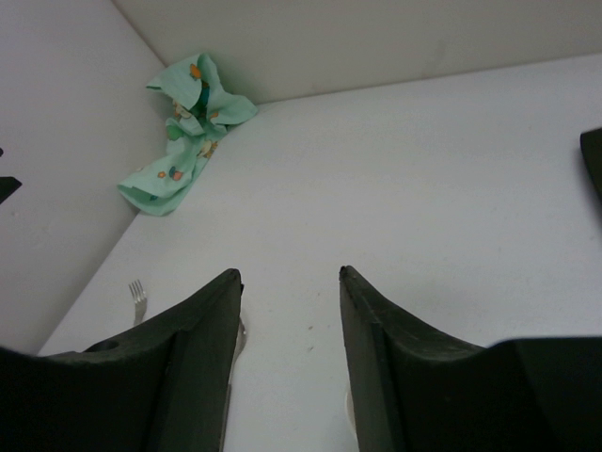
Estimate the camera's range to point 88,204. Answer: It's roughly 76.4 centimetres from the lens.
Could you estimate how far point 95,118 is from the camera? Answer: Roughly 76.4 centimetres from the viewpoint.
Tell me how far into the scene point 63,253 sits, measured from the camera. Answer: About 73.0 centimetres.
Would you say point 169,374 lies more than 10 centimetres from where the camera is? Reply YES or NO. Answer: NO
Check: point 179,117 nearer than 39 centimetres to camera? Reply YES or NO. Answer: NO
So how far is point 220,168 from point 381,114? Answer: Looks like 34.7 centimetres.
